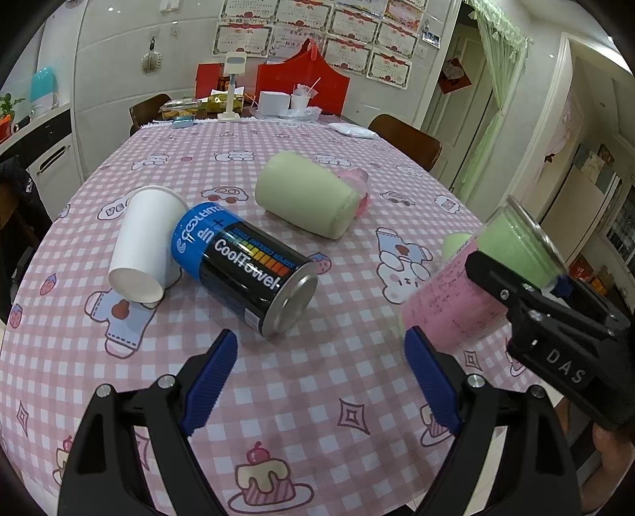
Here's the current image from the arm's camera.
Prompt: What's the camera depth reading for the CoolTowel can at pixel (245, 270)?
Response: Looking through the camera, the CoolTowel can at pixel (245, 270) is about 5.9 inches away.

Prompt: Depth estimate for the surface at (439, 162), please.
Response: The z-distance from the camera to the surface at (439, 162) is 79.0 inches.

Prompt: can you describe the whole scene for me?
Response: a table with a pink and white checked cloth, printed with cartoon characters and cakes, has some cups and a blue and black cooling towel container lying on it. black gripper jaws with blue pads reach in from the bottom and right, and one holds a pink and green cup. behind the table there are brown chairs, a red bag, a small scale and rows of certificates on the wall.

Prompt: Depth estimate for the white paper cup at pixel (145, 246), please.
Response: Along the camera's viewing axis, the white paper cup at pixel (145, 246) is 6.1 inches out.

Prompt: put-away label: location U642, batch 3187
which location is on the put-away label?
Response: the label gives location U642.

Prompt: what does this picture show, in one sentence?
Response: it shows black grippers over a table with a checked cloth, with cups and a cylindrical container lying around in a home.

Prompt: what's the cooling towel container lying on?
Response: a checked tablecloth

